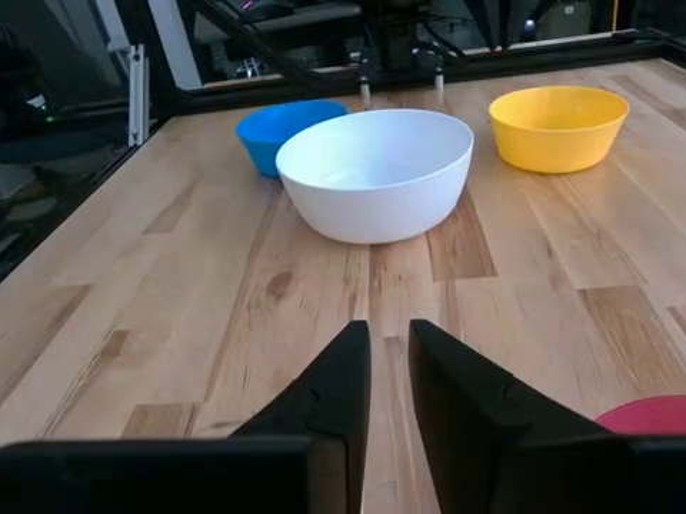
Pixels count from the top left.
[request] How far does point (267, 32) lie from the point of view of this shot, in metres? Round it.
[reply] 1.00
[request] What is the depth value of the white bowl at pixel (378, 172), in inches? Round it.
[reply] 17
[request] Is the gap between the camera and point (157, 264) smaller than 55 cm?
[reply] Yes
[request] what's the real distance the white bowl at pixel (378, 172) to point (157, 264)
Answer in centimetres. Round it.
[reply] 21
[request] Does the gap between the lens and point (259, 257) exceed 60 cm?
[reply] No
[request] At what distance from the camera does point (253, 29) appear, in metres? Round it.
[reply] 0.71
